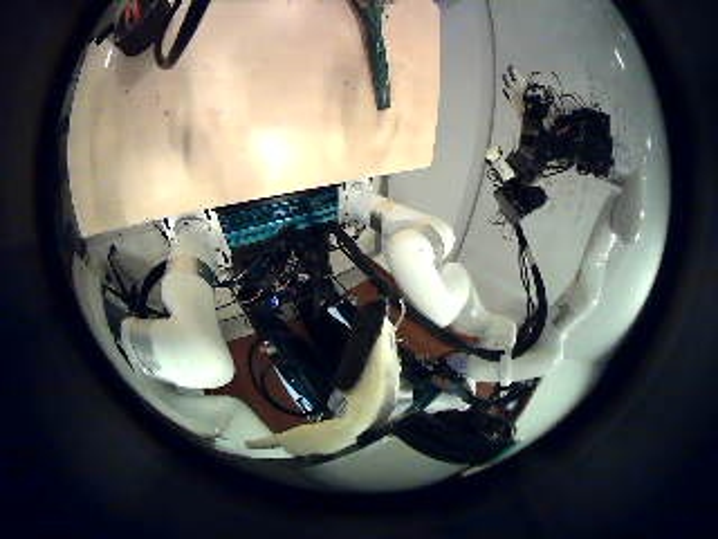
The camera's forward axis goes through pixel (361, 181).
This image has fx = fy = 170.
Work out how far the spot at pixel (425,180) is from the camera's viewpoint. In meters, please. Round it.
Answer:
Close to 1.25 meters.
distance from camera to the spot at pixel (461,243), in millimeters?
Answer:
1078 millimeters, roughly.
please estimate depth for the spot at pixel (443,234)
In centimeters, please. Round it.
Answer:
Estimated at 33 centimeters.
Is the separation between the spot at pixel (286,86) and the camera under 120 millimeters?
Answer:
no
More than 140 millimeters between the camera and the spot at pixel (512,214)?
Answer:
yes
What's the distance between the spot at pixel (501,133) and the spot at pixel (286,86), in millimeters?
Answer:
Straight line: 1078 millimeters.
